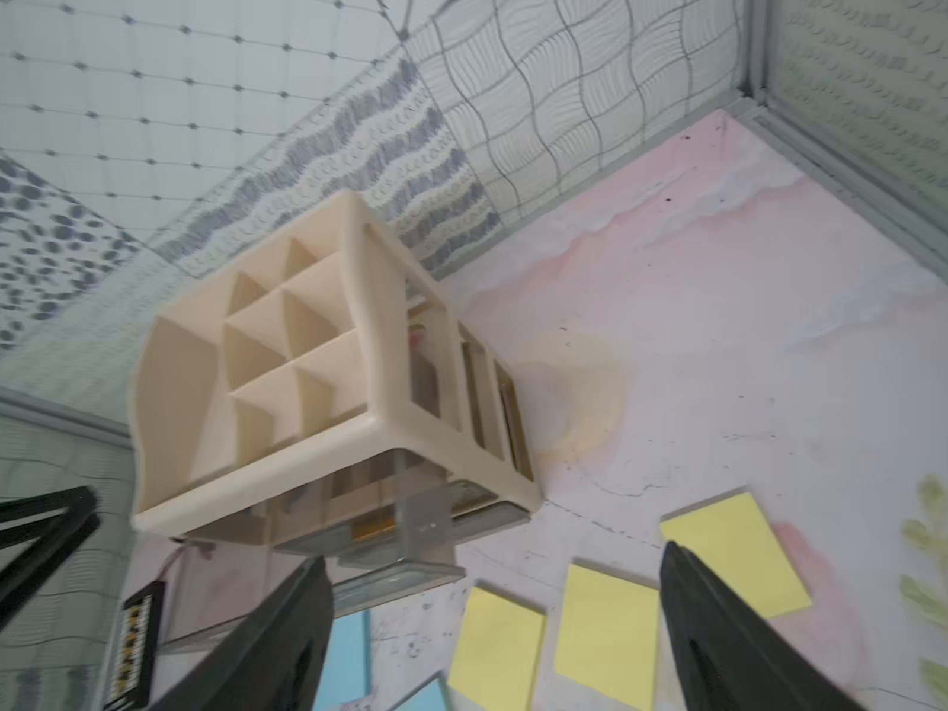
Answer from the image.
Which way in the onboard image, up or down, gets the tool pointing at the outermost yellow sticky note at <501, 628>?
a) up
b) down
b) down
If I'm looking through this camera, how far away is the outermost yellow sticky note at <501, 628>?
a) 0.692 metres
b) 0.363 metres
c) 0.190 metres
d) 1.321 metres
b) 0.363 metres
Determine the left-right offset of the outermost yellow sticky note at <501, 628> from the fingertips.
Right by 0.006 metres.
